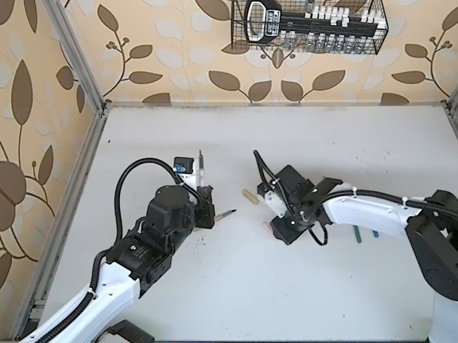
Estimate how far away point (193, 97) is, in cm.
124.3
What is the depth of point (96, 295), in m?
0.509
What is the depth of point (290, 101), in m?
1.260
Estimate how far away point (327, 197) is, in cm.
67.4
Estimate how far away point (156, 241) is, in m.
0.606
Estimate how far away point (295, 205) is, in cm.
73.2
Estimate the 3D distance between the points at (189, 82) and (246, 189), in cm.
41.5
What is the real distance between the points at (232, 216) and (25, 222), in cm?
49.6
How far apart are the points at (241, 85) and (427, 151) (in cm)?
60.3
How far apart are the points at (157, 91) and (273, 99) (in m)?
0.382
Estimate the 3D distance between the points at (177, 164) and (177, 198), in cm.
10.3
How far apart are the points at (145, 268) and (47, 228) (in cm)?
58.3
